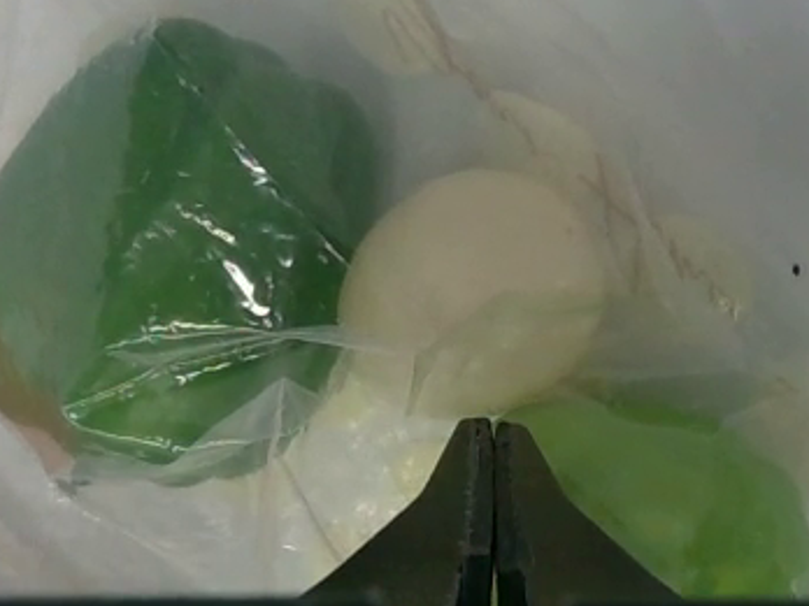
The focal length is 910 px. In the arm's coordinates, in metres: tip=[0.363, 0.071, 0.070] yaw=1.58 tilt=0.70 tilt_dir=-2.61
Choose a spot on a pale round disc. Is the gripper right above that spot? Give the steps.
Pale round disc: at (473, 293)
Spot straight below the gripper: (593, 352)
Error right in the image: about -0.024 m
Error up in the image: about 0.013 m
Image right, in the arm's axes = (cos(yaw), sin(yaw)) = (cos(1.58), sin(1.58)) = (-0.009, 1.000)
Image up, in the arm's axes = (-sin(yaw), cos(yaw)) = (-1.000, -0.009)
Move = error right * image right + error up * image up = -0.024 * (-0.009, 1.000) + 0.013 * (-1.000, -0.009) = (-0.013, -0.024) m
Goal = tip + move = (0.363, 0.071) + (-0.013, -0.024) = (0.350, 0.047) m
Distance to move = sqrt((-0.013)^2 + (-0.024)^2) = 0.027 m
Lined up (within 0.02 m)? 0.027 >= 0.02, so no
